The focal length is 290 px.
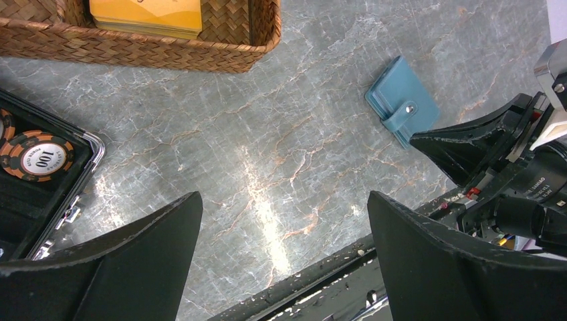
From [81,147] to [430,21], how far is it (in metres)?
0.47

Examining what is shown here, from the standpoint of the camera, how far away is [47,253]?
0.22m

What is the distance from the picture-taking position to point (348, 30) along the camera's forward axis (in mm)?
363

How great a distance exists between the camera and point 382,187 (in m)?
0.40

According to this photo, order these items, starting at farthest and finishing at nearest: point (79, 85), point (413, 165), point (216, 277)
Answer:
point (413, 165) → point (216, 277) → point (79, 85)

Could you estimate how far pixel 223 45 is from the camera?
0.22 meters

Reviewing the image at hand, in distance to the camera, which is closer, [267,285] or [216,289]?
[216,289]

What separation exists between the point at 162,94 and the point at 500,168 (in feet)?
1.07

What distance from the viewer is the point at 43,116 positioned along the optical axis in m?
0.21

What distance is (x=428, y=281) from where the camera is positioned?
3.36 inches

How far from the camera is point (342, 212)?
369 mm

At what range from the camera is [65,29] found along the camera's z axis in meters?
0.18

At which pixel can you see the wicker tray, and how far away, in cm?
[134,54], 22.7 cm

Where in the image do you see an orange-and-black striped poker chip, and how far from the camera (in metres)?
(46,157), 0.219 metres

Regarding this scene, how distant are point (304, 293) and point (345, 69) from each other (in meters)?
0.28

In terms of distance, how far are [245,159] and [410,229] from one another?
0.767ft

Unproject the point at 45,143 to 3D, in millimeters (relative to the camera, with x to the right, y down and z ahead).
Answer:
(-181, -14, 214)

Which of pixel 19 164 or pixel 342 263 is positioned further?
pixel 342 263

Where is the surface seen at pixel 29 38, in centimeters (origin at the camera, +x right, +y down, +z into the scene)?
(-17.1, -8.1, 18.9)
